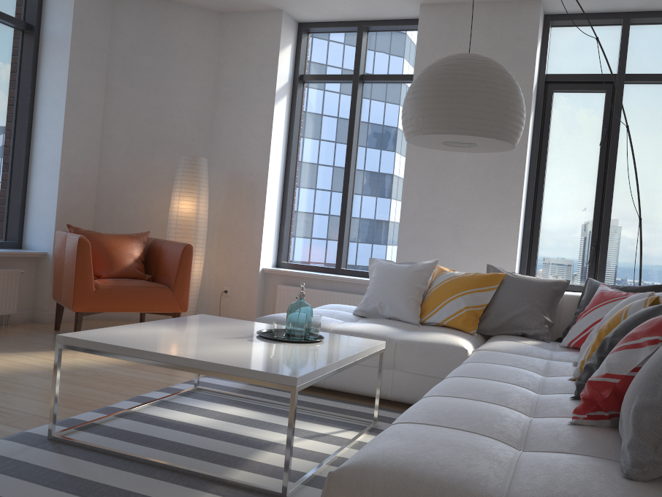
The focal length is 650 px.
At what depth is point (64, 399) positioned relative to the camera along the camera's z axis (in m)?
3.32

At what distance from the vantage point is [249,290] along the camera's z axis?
6081 millimetres

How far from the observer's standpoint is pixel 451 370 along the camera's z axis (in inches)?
139

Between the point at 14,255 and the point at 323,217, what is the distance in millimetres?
2713

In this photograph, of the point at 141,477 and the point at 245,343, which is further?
the point at 245,343

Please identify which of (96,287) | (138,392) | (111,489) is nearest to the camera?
(111,489)

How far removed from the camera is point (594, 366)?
238 cm

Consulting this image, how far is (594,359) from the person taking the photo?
2424 millimetres

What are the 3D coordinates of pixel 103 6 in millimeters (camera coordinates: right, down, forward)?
(-2007, -2130, 5747)

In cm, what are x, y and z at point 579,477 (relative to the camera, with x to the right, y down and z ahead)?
(59, 54, 152)

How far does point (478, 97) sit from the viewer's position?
289 cm

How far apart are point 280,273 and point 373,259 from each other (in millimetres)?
1541

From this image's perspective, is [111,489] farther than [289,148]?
No

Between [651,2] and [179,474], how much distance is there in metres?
4.87

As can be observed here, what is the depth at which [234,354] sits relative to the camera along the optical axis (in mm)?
2589

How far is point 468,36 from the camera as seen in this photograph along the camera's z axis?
5375 mm

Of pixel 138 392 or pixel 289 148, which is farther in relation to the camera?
pixel 289 148

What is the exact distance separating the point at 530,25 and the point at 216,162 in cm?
305

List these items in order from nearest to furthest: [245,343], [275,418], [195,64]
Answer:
[245,343] < [275,418] < [195,64]

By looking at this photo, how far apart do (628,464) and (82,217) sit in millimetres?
5154

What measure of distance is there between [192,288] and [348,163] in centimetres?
184

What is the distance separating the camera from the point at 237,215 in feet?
20.2

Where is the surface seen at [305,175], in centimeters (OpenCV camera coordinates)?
(-25, -72, 640)
